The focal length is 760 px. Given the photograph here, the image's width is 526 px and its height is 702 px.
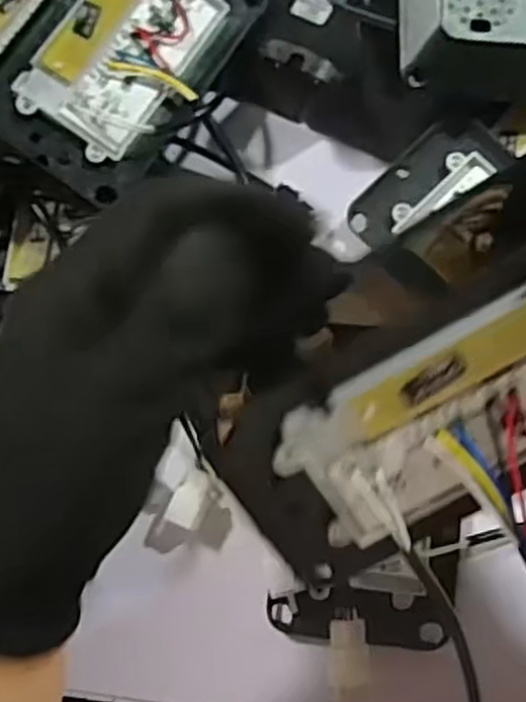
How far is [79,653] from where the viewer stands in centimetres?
35.3

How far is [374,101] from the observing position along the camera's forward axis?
431 millimetres

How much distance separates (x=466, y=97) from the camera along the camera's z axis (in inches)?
16.39

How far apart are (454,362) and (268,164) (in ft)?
0.82

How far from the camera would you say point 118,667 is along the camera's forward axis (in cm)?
35.4

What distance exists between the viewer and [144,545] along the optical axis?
1.234 feet

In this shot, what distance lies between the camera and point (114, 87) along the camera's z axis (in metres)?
0.42

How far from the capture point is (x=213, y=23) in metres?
0.44

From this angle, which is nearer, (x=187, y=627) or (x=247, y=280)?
(x=247, y=280)

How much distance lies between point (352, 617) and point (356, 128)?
262mm

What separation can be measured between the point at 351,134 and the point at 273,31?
7.1 cm

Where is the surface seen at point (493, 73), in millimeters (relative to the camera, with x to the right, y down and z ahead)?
(122, -143, 421)

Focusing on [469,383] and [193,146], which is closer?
[469,383]

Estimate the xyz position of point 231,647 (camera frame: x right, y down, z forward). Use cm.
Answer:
(-1.5, 14.5, 35.6)

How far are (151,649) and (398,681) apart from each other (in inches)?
4.75

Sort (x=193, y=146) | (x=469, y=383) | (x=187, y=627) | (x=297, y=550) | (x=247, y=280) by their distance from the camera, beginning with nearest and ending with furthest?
(x=247, y=280) < (x=469, y=383) < (x=297, y=550) < (x=187, y=627) < (x=193, y=146)

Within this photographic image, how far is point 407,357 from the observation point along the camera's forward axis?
8.50 inches

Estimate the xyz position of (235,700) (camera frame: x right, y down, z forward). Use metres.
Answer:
(-0.013, 0.169, 0.347)

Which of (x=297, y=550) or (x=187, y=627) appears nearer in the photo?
(x=297, y=550)

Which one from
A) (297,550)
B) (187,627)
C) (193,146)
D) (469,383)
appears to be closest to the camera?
(469,383)

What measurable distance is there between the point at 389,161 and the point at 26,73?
0.19 m

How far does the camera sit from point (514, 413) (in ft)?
0.76

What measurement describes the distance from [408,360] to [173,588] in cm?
21.0
